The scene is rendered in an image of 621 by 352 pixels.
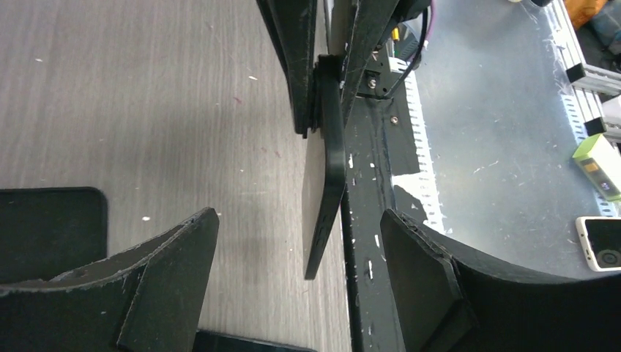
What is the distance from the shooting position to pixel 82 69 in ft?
0.964

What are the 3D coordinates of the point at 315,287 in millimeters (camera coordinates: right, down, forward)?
(5, 109, 311)

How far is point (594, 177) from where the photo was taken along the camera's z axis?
521 mm

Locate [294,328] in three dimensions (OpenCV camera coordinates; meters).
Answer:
(-0.015, 0.141, 0.292)

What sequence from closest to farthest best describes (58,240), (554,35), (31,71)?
(58,240)
(31,71)
(554,35)

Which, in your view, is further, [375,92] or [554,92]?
[554,92]

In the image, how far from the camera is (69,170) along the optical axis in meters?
0.265

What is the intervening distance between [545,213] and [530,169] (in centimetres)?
6.9

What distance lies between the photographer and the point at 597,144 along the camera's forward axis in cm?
51.8

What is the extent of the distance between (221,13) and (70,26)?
151 mm

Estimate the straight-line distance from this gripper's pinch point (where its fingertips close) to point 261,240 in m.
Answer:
0.168

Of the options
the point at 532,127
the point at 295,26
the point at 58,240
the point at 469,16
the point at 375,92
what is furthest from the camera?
the point at 469,16

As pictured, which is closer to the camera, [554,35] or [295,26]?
[295,26]

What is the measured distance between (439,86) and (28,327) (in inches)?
19.77

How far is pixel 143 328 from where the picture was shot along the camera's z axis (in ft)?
0.257

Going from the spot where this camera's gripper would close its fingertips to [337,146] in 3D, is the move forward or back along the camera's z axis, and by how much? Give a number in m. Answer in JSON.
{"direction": "back", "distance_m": 0.036}

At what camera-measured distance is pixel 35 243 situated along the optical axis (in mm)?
240

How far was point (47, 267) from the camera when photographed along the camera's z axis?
23.8 cm

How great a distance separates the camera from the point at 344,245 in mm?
346

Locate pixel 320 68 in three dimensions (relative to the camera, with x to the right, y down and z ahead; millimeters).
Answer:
(4, -45, 133)

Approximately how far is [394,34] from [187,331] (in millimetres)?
473

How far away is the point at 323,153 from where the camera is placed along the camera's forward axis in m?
0.116

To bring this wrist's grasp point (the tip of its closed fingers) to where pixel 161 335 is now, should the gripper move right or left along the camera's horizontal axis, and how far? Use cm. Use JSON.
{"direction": "left", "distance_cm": 3.9}

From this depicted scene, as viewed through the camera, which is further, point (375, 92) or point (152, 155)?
point (375, 92)

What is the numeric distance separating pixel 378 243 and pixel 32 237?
1.020ft

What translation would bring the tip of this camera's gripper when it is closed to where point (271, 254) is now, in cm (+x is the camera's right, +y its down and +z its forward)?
(-3.5, 5.7, 15.6)

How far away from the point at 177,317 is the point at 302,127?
9.3 cm
